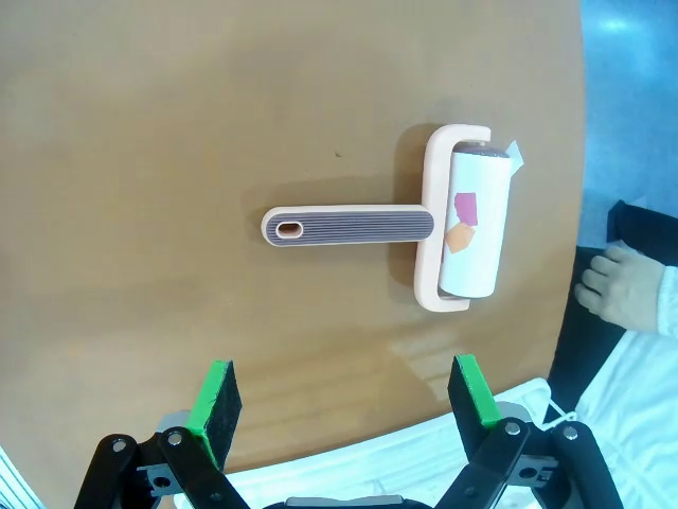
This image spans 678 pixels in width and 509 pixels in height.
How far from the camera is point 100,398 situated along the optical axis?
0.243m

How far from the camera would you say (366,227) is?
248 millimetres

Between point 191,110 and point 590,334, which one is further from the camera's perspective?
point 590,334

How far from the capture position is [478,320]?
13.07 inches

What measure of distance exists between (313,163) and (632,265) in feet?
1.218

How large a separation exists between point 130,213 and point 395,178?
7.02 inches

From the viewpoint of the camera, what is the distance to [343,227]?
24.5cm

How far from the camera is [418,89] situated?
9.74 inches

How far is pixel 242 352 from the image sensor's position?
10.56 inches

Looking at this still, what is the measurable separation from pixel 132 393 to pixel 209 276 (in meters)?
0.115

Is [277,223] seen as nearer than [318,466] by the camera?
Yes

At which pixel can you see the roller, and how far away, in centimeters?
(424, 225), 26.0 centimeters

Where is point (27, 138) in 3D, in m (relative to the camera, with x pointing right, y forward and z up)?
(-0.195, 0.175, 0.076)

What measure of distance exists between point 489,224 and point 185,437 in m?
0.238

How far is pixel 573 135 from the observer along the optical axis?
1.001 feet

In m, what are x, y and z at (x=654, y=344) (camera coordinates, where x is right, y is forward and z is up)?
(0.400, 0.361, -0.106)

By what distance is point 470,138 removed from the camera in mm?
254

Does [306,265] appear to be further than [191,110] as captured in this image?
Yes
